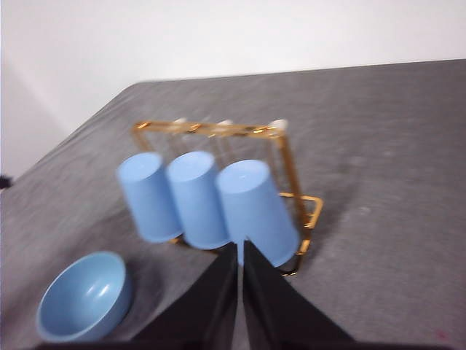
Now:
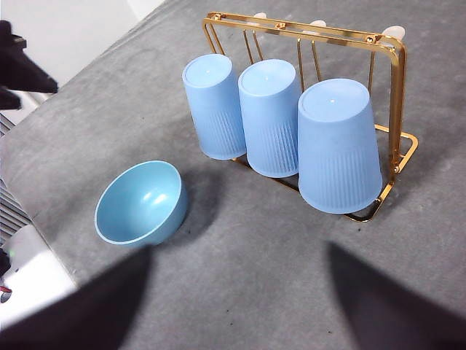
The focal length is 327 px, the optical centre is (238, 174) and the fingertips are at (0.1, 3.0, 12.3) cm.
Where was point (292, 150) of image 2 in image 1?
[221, 222]
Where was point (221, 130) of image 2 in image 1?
[159, 214]
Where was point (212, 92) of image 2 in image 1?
[147, 183]
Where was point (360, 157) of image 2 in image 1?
[273, 217]
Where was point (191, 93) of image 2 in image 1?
[128, 187]
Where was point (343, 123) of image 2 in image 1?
[253, 192]
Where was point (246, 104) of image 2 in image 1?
[177, 189]
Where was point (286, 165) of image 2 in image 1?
[219, 236]
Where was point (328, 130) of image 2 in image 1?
[243, 198]
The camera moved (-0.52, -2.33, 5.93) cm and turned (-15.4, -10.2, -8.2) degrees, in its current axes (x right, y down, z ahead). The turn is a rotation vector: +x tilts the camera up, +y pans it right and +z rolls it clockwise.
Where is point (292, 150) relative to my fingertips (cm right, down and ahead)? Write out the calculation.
Same point in image 1: (221, 222)
Lens distortion: small
Corrected for the turn = (221, 222) rotated by (15.4, 10.2, 8.2) degrees = (279, 135)
Parallax in y = 135 - 150 = -15 px
Pixels from centre = 135 - 174 = -39 px
Depth = (focal length * move down - pixels from centre * move ahead) / parallax = (327 * (-2.33) - (-39) * 5.93) / (-15) = (-761.91 - (-231.27)) / (-15) = -530.64 / (-15) = 35.4 cm
Right of the camera = (x - centre x) * depth / focal length = (292 - 238) * 35.4 / 327 = 5.8 cm
Down from the camera = (y - centre y) * depth / focal length = (150 - 174) * 35.4 / 327 = -2.6 cm
From the fingertips = (right, down, depth) - fingertips = (5.8, -2.6, 35.4) - (0.1, 3.0, 12.3) = (5.7, -5.6, 23.1) cm
Would the fingertips close on that exact spot? no
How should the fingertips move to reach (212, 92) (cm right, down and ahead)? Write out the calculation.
Same point in image 1: (147, 183)
Lens distortion: small
Corrected for the turn = (147, 183) rotated by (15.4, 10.2, 8.2) degrees = (212, 86)
Parallax in y = 86 - 92 = -6 px, too small to triangulate
Estimated depth: about 34.5 cm
Right of the camera: about -2.7 cm
Down from the camera: about -8.5 cm
From the fingertips = (right, down, depth) - fingertips = (-2.7, -8.5, 34.5) - (0.1, 3.0, 12.3) = (-2.8, -11.5, 22.2) cm
Would the fingertips close on that exact spot? no
